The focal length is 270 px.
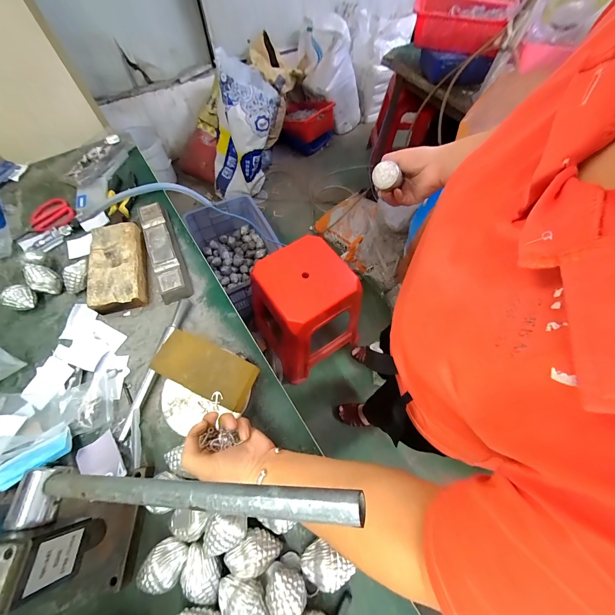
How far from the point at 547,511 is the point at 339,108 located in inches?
75.59

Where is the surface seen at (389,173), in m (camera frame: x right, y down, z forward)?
(0.115, -0.189, 0.377)

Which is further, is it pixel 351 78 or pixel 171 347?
pixel 351 78

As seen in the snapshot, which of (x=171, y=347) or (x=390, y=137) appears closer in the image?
(x=171, y=347)

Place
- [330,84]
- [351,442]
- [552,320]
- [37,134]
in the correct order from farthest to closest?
[330,84] > [37,134] > [351,442] > [552,320]

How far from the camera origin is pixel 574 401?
11.5 cm

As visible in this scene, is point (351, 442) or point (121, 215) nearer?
point (121, 215)

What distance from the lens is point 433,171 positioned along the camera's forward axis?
15.44 inches

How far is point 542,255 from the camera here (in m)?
0.132

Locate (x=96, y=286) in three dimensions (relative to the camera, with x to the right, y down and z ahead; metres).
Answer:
(-0.387, -0.038, 0.491)

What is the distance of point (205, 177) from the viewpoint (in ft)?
5.528

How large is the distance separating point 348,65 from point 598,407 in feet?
5.965

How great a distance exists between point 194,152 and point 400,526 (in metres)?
1.823

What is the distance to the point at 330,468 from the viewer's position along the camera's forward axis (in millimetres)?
288

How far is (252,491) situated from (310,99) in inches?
72.44

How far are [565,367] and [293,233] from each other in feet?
4.927

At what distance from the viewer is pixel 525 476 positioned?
133mm

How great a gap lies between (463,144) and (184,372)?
51.6 centimetres

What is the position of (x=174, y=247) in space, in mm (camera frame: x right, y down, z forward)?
(-279, -125, 560)

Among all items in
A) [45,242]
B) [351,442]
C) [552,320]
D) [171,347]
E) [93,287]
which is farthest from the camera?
[351,442]

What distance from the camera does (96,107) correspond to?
126.1cm

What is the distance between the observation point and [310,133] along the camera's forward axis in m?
1.609

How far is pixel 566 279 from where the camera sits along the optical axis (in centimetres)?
12.1
